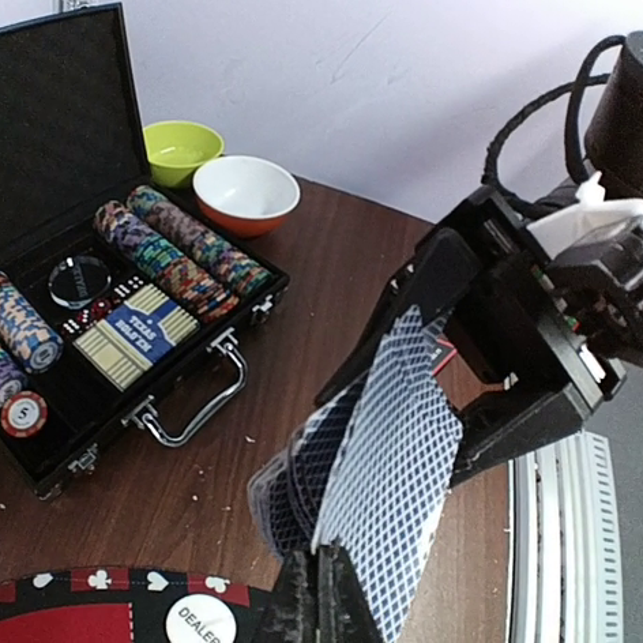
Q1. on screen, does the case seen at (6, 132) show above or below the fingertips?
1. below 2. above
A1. 2. above

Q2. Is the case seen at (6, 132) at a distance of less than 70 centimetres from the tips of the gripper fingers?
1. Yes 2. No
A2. 1. Yes

